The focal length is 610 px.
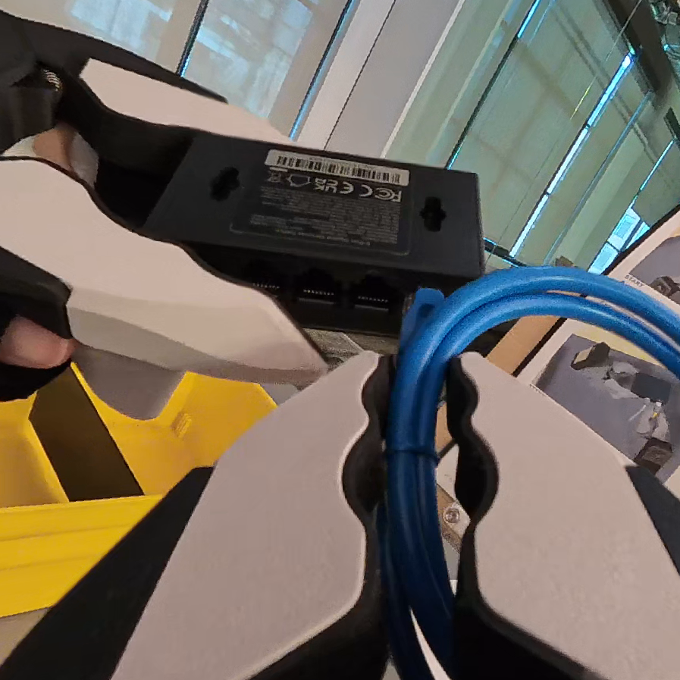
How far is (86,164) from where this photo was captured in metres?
0.205

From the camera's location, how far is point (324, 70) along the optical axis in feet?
11.423

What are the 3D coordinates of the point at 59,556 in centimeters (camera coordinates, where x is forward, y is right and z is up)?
(37.2, -15.7, -12.9)

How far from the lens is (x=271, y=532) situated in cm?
8.3

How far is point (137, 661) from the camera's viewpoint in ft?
0.222

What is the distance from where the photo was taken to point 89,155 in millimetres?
203

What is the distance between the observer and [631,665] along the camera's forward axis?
5.9 centimetres

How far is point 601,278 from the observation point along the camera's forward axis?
0.470 ft

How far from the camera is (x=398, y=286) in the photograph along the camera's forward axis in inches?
6.01

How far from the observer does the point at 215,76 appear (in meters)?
3.214
